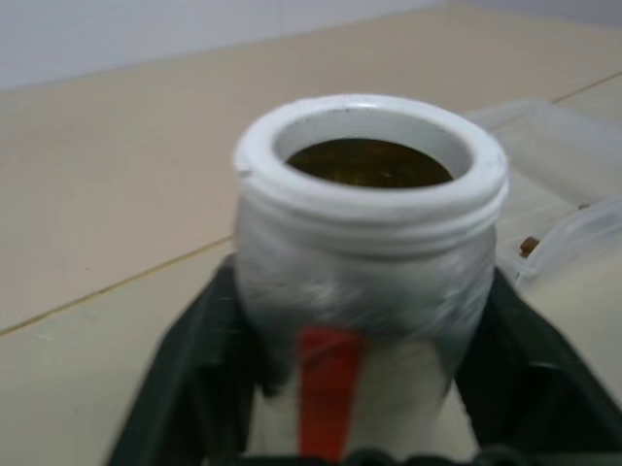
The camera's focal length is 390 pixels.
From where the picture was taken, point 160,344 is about 2.5 inches away.
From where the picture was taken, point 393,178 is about 2.9 inches away.
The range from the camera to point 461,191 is 2.1 inches.
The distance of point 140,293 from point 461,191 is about 6.8 inches.
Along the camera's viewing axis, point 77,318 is 7.0 inches out.
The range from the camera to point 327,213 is 2.0 inches.
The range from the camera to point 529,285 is 7.0 inches.
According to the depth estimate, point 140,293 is 7.4 inches from the camera.
